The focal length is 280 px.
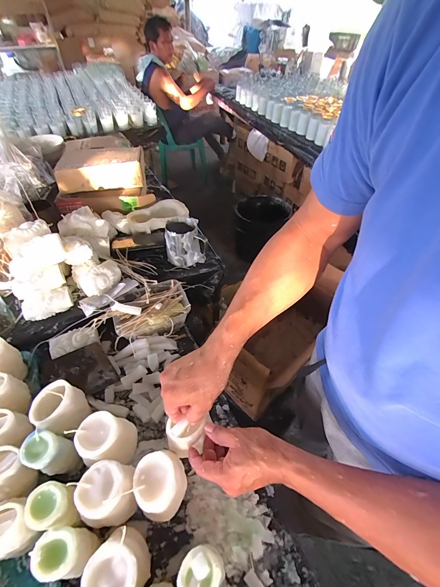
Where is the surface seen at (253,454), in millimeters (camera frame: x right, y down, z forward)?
(44, 210, 374)

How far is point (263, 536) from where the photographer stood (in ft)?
1.409

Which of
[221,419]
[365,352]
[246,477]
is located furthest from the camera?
[221,419]

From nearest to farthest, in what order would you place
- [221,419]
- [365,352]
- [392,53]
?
[392,53] → [365,352] → [221,419]

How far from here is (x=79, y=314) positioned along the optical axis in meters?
0.623

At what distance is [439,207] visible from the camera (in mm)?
191

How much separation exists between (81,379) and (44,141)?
106.6 cm

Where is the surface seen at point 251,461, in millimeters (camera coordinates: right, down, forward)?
(40, 217, 368)

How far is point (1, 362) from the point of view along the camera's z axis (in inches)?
19.98

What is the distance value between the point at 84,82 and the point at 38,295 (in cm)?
174.3

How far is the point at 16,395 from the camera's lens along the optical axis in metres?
0.487

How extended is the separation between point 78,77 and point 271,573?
7.790 ft

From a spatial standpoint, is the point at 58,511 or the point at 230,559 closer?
the point at 58,511

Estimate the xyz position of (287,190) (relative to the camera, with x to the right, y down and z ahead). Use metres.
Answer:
(0.429, -0.665, 1.791)

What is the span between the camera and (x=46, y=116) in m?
1.269

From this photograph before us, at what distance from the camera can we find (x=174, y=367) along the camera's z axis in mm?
407

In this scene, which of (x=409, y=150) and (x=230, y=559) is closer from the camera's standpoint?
(x=409, y=150)

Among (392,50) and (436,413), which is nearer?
(392,50)

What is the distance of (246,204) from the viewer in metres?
1.743

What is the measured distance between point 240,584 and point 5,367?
51.9cm

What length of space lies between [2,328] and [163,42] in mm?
2112

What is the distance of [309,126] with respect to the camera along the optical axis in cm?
149.1

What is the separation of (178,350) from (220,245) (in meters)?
1.407
